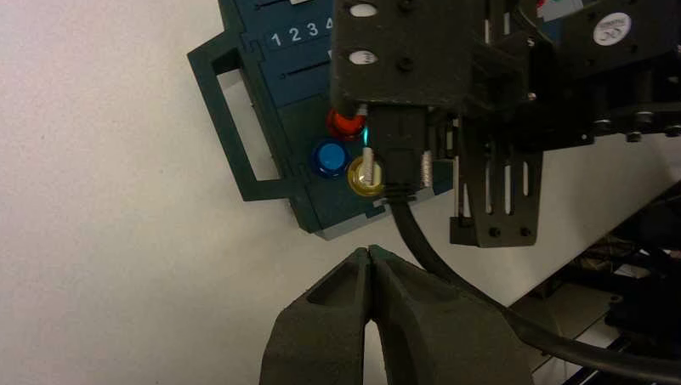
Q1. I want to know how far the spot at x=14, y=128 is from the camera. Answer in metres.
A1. That's 0.322 m.

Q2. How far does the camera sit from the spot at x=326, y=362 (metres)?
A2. It's about 0.069 m away.

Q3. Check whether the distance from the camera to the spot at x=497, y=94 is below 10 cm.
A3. no

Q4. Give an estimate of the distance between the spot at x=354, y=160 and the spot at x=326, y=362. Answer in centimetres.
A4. Straight line: 23.1 cm.

